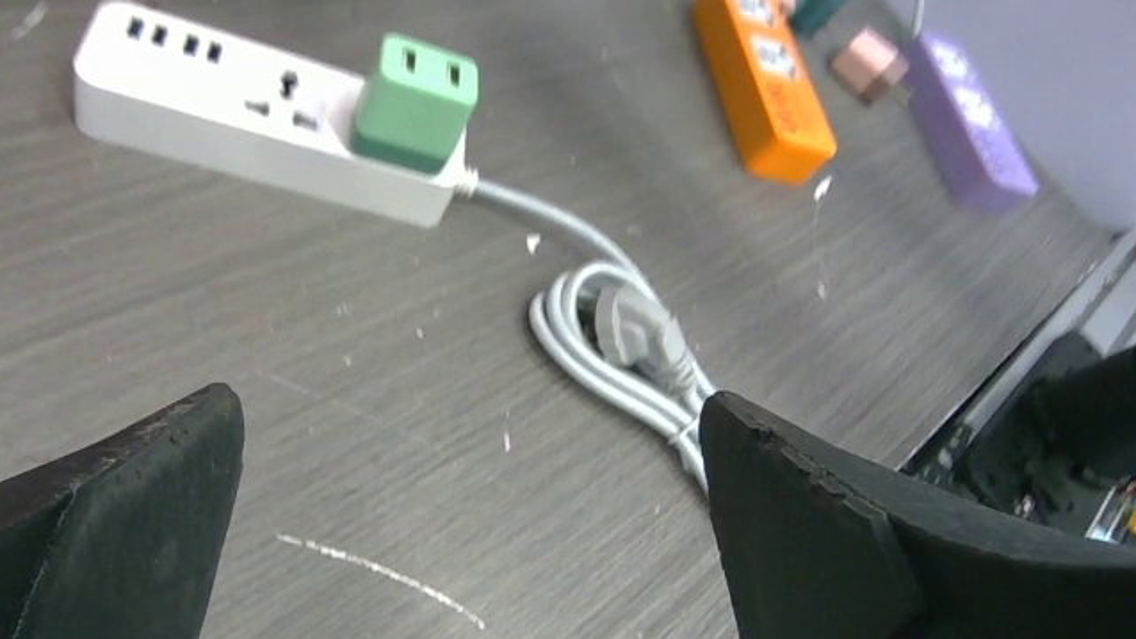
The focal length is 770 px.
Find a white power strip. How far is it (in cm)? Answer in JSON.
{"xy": [191, 95], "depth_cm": 30.2}
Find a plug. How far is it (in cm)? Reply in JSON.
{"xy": [417, 104], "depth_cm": 29.3}
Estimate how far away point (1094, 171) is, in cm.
64.0
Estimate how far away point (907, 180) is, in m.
0.54
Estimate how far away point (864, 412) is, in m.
0.40
